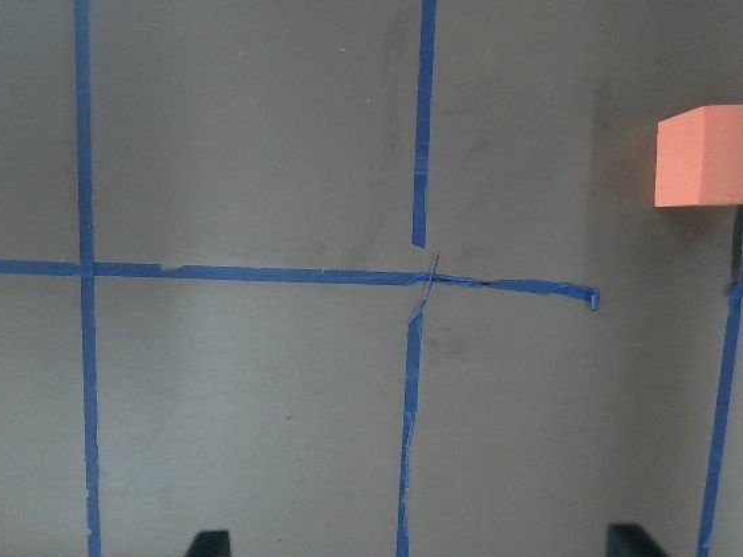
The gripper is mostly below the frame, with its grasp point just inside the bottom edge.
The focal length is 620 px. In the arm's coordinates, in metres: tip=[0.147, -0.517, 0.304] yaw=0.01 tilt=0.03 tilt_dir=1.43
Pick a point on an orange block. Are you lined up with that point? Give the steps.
Orange block: pixel (725, 155)
Spot straight below the gripper: (386, 366)
Error right in the picture: about 0.211 m
Error up in the picture: about 0.139 m
Picture right, in the arm's axes = (cos(yaw), sin(yaw)) = (cos(0.01), sin(0.01)) = (1.000, 0.010)
Picture up, in the arm's axes = (-sin(yaw), cos(yaw)) = (-0.010, 1.000)
Move = error right * picture right + error up * picture up = 0.211 * (1.000, 0.010) + 0.139 * (-0.010, 1.000) = (0.210, 0.141) m
New position = tip + move = (0.147, -0.517) + (0.210, 0.141) = (0.357, -0.376) m
Distance to move = sqrt(0.210^2 + 0.141^2) = 0.253 m
Lined up (within 0.02 m)? 0.253 >= 0.02, so no
